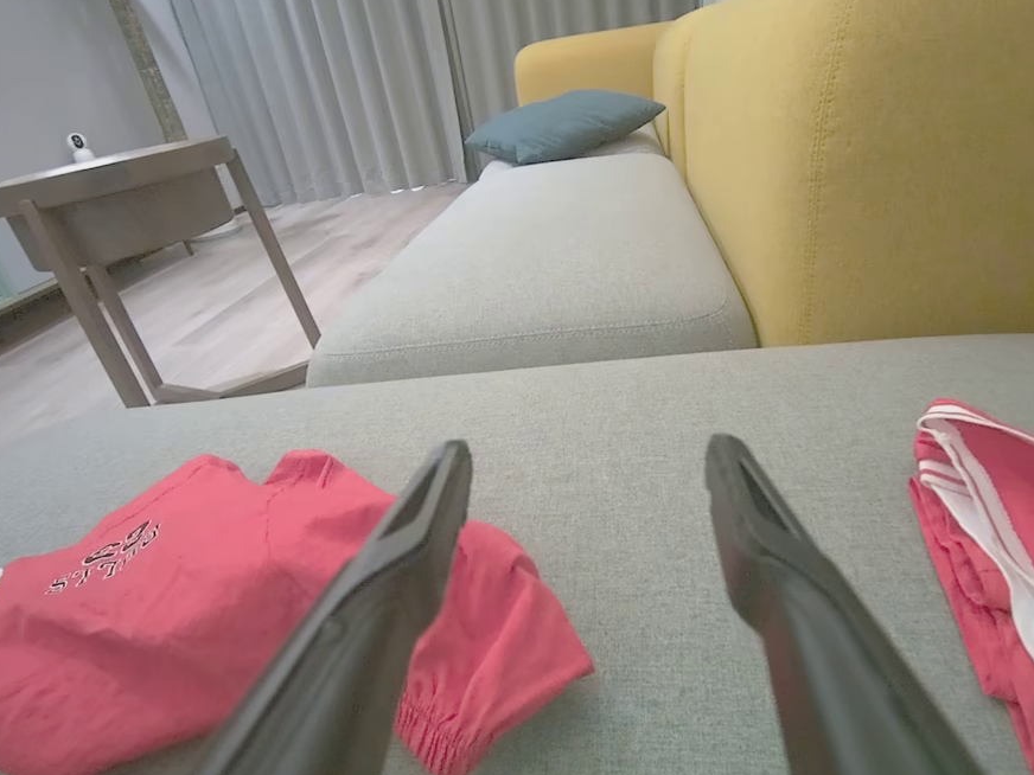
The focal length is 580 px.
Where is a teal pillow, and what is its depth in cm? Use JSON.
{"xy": [576, 121], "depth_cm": 165.7}
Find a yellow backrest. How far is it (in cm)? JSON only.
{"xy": [904, 94], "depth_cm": 48.0}
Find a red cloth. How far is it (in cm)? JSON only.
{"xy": [123, 639], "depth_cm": 23.6}
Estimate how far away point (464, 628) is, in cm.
22.5
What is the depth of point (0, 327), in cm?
228.5
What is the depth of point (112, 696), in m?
0.236
